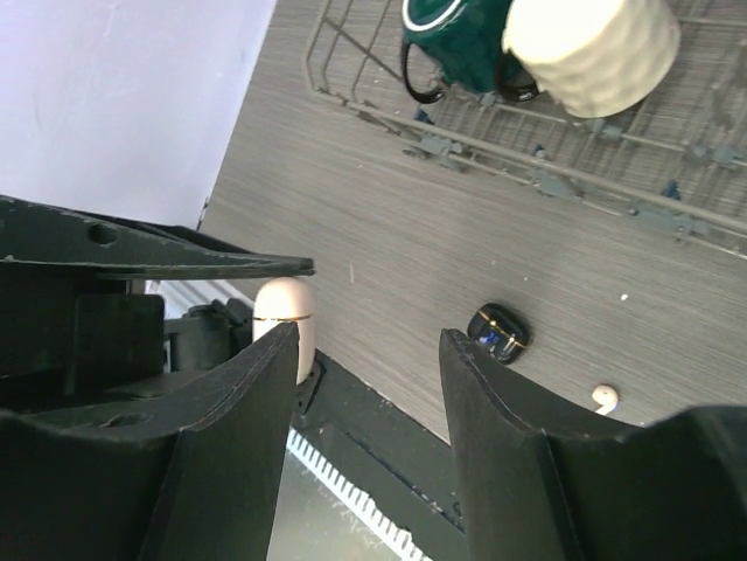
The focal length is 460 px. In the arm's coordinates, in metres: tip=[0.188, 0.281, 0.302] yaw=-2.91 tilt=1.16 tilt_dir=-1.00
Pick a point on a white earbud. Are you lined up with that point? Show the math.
White earbud: at (605, 396)
Where the gripper would land if it went straight down: (579, 350)
Gap right in the image ≈ 0.018 m
Gap up in the image ≈ -0.035 m
Image right, in the arm's axes = (cos(yaw), sin(yaw)) = (cos(-2.91), sin(-2.91)) = (-0.973, -0.230)
Image up, in the arm's axes = (-sin(yaw), cos(yaw)) = (0.230, -0.973)
Move = gap right × image right + gap up × image up = 0.018 × (-0.973, -0.230) + (-0.035) × (0.230, -0.973) = (-0.026, 0.030) m
Target = tip + move = (0.188, 0.281) + (-0.026, 0.030) = (0.162, 0.311) m
Length of the move = √((-0.026)² + 0.030²) = 0.040 m
Lined up (within 0.02 m)? 0.040 ≥ 0.02, so no
